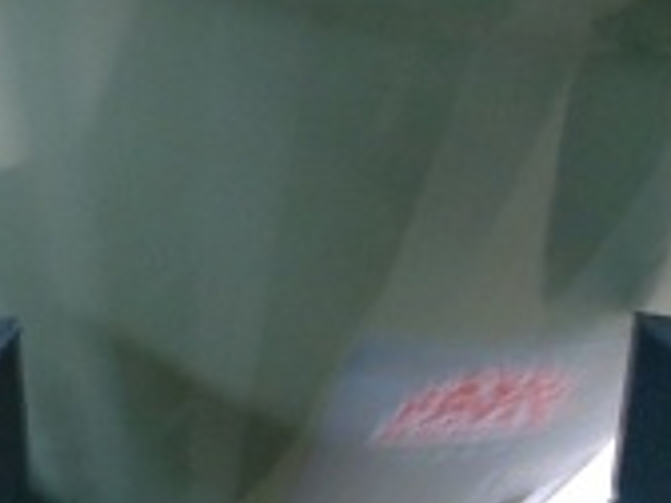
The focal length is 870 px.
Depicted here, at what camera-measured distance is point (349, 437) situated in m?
0.128

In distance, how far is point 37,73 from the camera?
91 millimetres

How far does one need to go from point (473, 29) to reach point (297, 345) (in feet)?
0.161

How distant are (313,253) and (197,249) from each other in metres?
0.014

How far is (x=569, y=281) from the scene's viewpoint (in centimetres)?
9.9

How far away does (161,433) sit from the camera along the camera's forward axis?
5.36 inches

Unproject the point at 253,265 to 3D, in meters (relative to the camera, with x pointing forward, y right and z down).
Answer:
(0.103, -0.010, 0.002)

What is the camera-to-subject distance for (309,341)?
0.112m

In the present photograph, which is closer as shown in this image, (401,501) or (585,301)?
(585,301)

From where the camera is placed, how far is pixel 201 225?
0.100 m

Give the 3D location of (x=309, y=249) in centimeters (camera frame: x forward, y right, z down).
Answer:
(10.0, -0.3, 0.0)

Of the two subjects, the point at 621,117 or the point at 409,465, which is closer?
the point at 621,117

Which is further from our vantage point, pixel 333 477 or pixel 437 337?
pixel 333 477

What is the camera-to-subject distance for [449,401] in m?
0.123

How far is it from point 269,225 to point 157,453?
0.062 metres

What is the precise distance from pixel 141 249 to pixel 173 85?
0.026 meters

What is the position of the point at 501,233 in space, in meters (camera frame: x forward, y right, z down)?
(0.099, 0.018, -0.002)

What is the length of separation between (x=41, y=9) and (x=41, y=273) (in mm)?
44

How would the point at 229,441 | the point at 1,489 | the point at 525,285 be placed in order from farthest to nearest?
the point at 229,441
the point at 525,285
the point at 1,489

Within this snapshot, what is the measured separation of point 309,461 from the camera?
5.24 inches

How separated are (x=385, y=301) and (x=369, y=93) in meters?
0.030

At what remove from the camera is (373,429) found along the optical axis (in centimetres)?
12.7

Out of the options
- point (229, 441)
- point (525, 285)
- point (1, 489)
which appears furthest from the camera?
point (229, 441)
